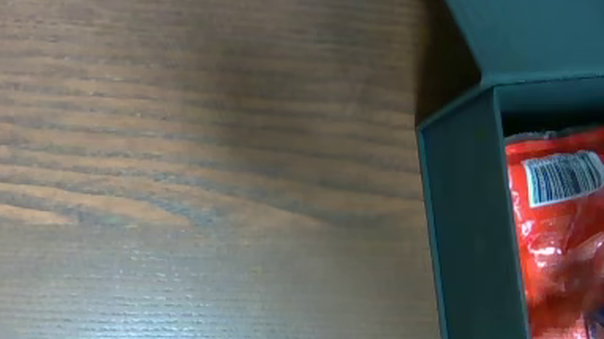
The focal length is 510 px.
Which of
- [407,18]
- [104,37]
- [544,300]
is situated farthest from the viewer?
[407,18]

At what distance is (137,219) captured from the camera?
0.27 m

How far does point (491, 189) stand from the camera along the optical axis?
0.739ft

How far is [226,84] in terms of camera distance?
0.28 meters

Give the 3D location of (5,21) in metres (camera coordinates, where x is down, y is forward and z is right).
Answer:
(-0.079, 0.269, -0.159)

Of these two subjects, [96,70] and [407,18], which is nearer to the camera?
[96,70]

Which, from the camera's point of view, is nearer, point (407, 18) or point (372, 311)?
point (372, 311)

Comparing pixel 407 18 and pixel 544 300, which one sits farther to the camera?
pixel 407 18

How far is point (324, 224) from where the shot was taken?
27.9cm

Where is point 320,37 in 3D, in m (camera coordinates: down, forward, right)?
(-0.073, 0.293, 0.010)

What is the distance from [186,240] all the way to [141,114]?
0.236 ft

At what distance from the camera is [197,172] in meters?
0.27

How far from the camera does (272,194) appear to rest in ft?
0.91

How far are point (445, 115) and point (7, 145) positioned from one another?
0.741ft

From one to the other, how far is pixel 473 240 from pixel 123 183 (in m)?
0.18

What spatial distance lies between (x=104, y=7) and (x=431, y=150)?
0.19 m

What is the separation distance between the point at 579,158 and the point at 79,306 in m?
0.25

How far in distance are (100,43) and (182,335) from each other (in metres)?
0.16

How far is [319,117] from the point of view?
11.27 inches

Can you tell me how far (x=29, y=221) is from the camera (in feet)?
0.84

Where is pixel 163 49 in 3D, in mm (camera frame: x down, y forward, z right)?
(-65, 279, -76)

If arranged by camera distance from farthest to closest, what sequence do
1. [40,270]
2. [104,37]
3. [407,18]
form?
[407,18] → [104,37] → [40,270]

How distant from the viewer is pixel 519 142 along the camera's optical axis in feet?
0.78
